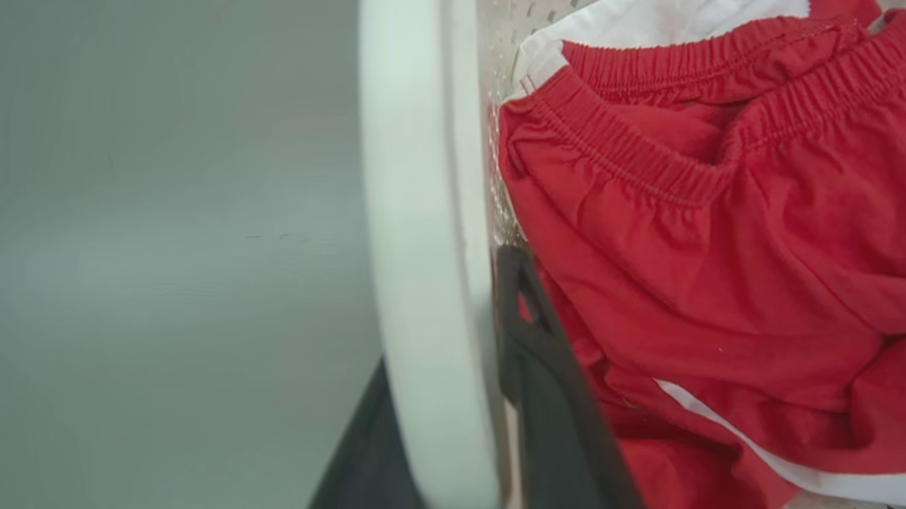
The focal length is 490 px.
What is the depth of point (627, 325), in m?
0.151
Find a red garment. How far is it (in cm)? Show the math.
Location: (807, 189)
Edges: (801, 19), (892, 502)
Span in the image = √((892 − 801)² + (502 − 19)²) = 491 px
Real span ≈ 15.4 cm
Depth = focal length × real span / span in the image = 490 × 15.4 / 491 = 15.4 cm
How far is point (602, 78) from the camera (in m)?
0.156
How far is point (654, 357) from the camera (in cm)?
15.0
